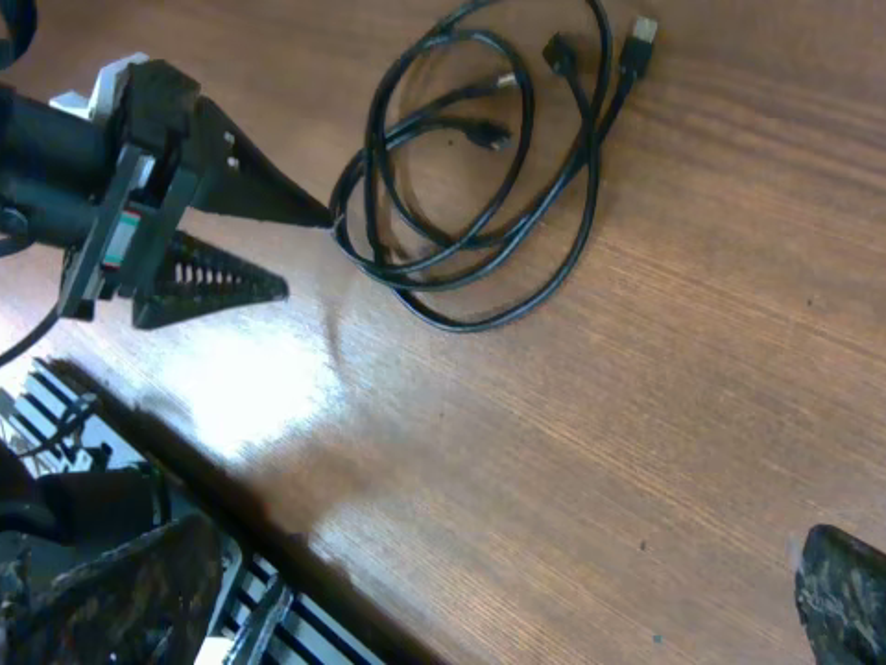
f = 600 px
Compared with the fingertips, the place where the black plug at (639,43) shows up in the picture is higher.
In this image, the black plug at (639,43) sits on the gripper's right.
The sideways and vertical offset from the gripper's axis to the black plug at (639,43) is 66 mm to the right and 78 mm up.
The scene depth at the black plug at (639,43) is 323 mm.
